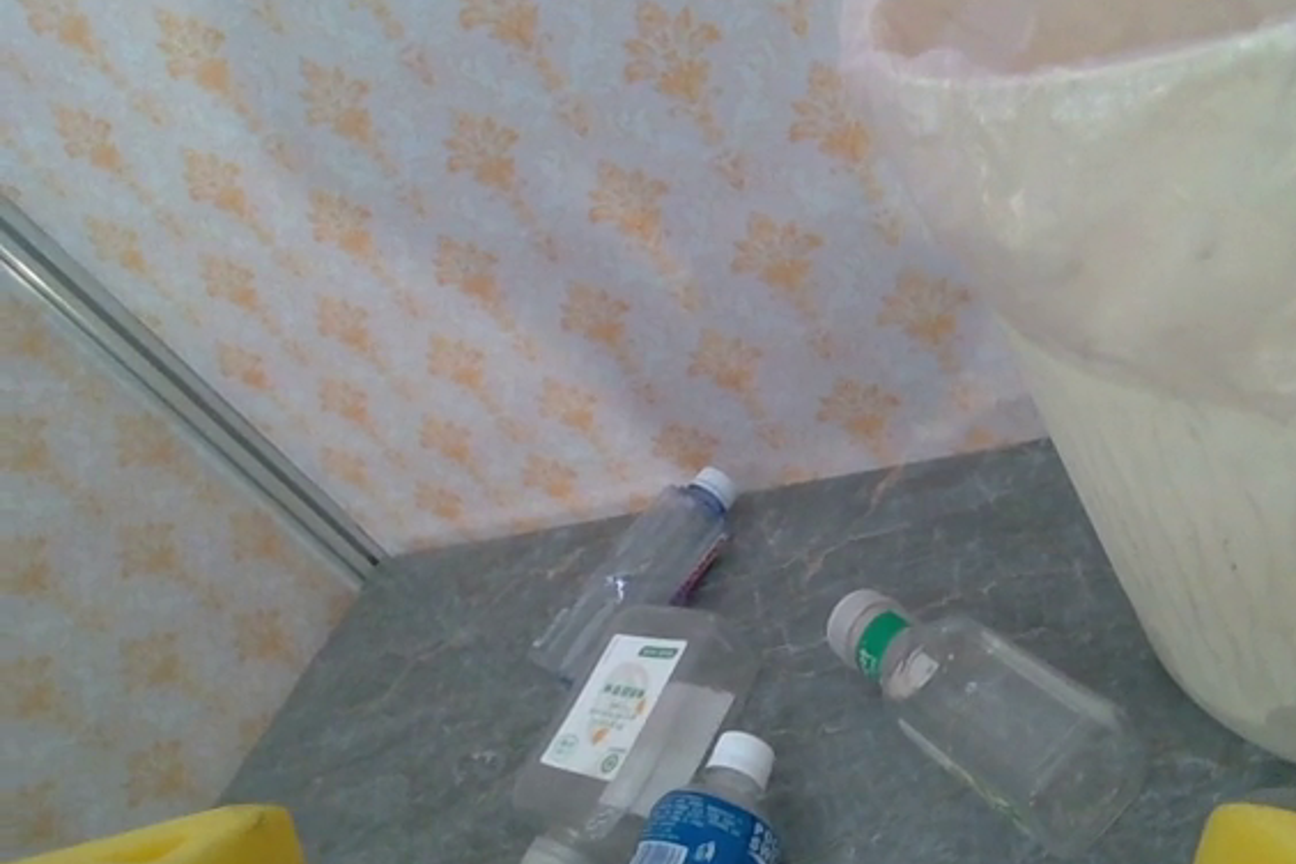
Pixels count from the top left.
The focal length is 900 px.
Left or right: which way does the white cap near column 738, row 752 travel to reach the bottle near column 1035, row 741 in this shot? Right
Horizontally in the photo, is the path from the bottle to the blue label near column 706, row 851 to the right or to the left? Left
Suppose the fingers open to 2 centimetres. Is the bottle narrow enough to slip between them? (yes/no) No
